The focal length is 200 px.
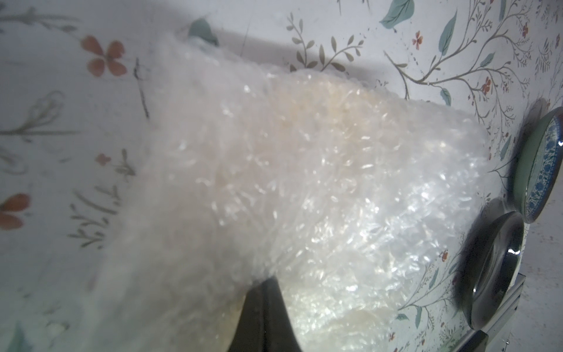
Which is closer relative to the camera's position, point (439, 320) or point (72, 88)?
point (72, 88)

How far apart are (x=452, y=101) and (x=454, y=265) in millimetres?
195

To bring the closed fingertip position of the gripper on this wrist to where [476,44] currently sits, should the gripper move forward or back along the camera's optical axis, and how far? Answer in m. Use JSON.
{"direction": "forward", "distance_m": 0.064}

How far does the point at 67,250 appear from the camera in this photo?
7.0 centimetres

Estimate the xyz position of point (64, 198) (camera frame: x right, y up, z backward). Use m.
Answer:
(-0.071, -0.008, -0.067)

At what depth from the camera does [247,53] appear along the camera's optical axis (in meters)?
0.085

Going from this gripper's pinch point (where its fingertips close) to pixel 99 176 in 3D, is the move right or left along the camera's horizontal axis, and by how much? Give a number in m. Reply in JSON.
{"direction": "left", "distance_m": 0.062}

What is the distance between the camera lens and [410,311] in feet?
0.696

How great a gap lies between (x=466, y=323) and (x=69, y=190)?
480 millimetres

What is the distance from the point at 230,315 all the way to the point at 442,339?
34.5 cm

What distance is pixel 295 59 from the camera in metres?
0.095

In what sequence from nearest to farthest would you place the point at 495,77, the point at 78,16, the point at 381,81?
the point at 78,16 → the point at 381,81 → the point at 495,77

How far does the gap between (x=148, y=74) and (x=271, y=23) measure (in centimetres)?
5.6

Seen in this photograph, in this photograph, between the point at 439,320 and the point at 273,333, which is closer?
the point at 273,333

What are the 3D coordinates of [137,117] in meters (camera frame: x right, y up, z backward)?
(-0.049, 0.020, -0.072)

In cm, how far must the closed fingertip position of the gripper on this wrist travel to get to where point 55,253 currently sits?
8.4

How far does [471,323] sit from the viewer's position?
0.248 metres

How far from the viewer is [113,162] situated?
0.235 ft

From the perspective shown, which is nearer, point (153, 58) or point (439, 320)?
point (153, 58)

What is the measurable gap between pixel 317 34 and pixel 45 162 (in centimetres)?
12.0

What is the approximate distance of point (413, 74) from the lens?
132 mm

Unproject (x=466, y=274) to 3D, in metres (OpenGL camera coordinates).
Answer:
(0.250, -0.121, -0.251)

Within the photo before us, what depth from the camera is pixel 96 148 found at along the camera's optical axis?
69 mm

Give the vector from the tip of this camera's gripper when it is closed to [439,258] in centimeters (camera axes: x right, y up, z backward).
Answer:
(18.6, -3.7, -12.2)

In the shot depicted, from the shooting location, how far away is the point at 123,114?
7.0 centimetres

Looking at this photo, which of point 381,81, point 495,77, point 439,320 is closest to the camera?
point 381,81

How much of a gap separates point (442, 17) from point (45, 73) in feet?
0.705
